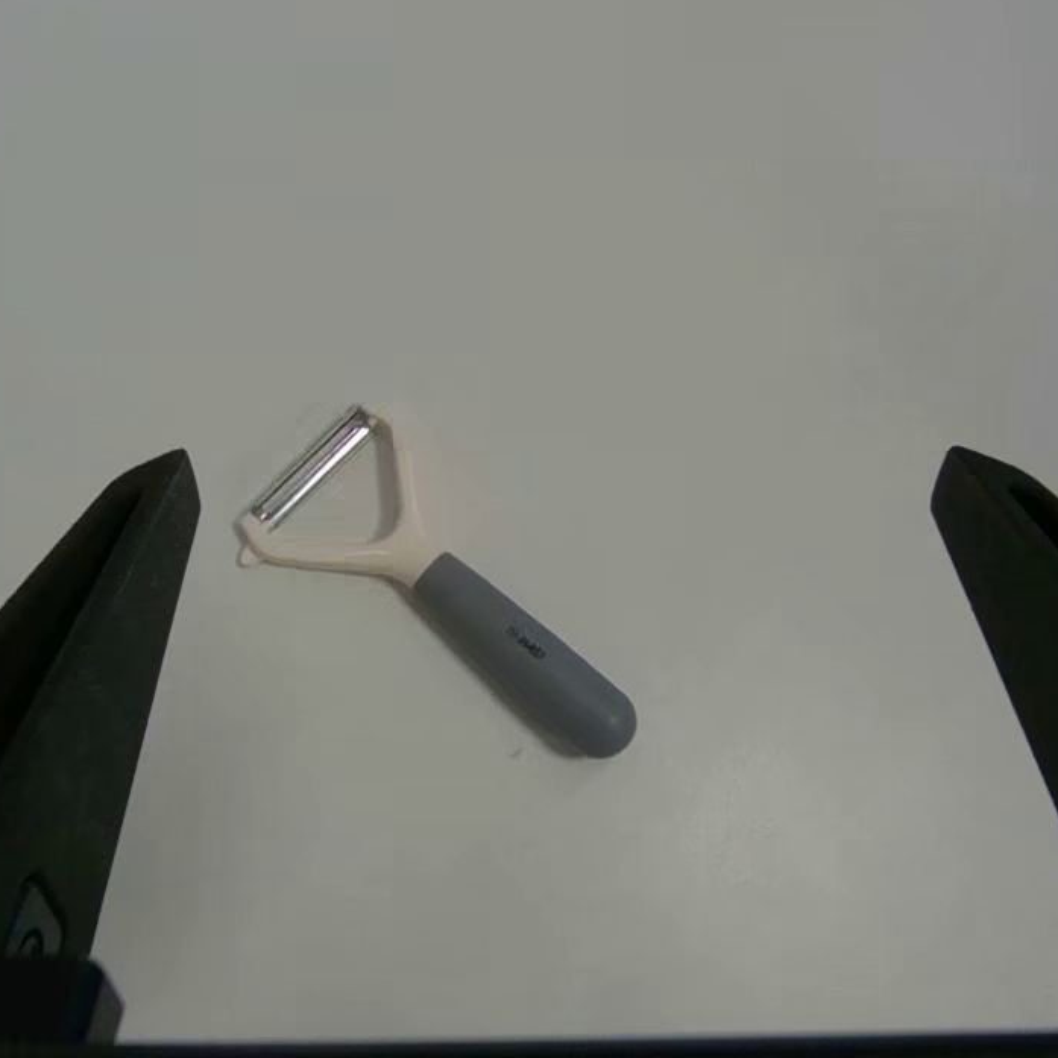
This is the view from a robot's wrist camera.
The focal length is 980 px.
The true length of the grey handle at (527, 661), not its pixel size, is 0.085 metres.
The span of the grey handle at (527, 661) from edge to edge is 0.024 metres.
From the lens, the grey handle at (527, 661) is about 0.309 metres away.
